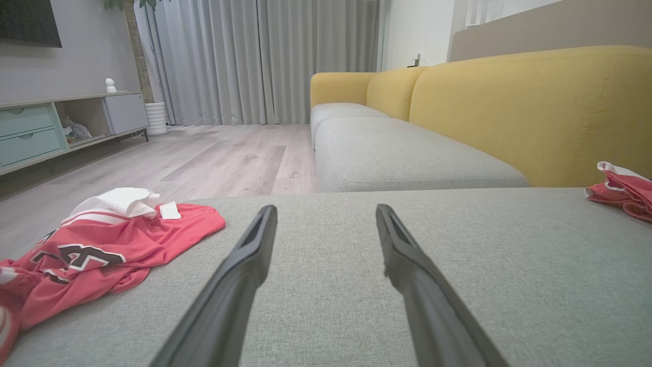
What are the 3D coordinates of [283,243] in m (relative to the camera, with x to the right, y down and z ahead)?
(-0.053, 0.061, 0.310)

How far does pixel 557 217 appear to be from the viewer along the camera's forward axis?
35.7 centimetres

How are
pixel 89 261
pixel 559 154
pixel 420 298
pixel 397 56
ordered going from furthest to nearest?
pixel 397 56, pixel 559 154, pixel 89 261, pixel 420 298

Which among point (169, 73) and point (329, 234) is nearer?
point (329, 234)

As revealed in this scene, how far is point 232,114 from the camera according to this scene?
3554 mm

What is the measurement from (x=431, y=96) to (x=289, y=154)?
3.862 feet

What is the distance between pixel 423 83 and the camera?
144.3 cm

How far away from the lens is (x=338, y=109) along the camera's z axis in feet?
6.79

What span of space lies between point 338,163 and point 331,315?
0.58m

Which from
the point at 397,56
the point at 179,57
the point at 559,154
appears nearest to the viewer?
the point at 559,154

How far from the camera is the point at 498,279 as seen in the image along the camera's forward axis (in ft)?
0.81

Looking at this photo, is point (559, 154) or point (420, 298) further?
point (559, 154)

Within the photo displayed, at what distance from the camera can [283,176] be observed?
163.0 centimetres

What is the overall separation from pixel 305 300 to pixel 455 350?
0.19 metres

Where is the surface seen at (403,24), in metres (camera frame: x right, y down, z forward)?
(0.776, -1.709, 2.449)

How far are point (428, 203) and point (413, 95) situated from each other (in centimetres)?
139.0

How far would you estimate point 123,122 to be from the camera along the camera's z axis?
219.2 centimetres

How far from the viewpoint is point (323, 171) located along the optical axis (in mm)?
909

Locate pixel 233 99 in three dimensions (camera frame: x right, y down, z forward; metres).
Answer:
(-1.310, -1.343, 3.479)

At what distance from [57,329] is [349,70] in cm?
381.0

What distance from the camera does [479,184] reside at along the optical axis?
65.4 centimetres

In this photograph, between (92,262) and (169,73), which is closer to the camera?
(92,262)

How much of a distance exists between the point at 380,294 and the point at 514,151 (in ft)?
2.67
